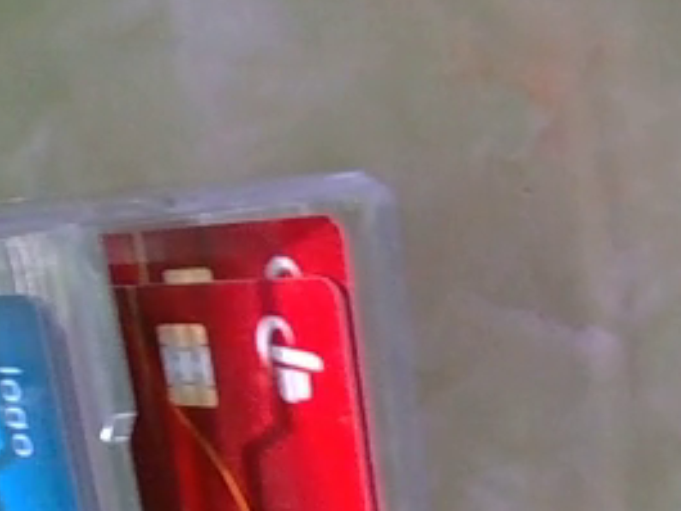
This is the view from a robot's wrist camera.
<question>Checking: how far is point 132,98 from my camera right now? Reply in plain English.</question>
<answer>Measured from the camera, point 132,98 is 17.1 cm away.</answer>
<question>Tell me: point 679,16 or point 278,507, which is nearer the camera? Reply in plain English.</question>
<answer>Between point 679,16 and point 278,507, the one that comes first in depth is point 278,507.</answer>
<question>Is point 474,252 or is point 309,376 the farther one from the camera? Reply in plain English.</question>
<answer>Depth comparison of point 474,252 and point 309,376: the farther is point 474,252.</answer>
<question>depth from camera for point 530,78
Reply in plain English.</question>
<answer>Relative to the camera, point 530,78 sits at a depth of 17.8 cm.</answer>
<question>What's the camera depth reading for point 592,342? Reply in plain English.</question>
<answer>The distance from the camera to point 592,342 is 18.2 cm.</answer>
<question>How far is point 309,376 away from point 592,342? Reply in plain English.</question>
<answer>Point 309,376 and point 592,342 sit about 8.1 cm from each other.</answer>
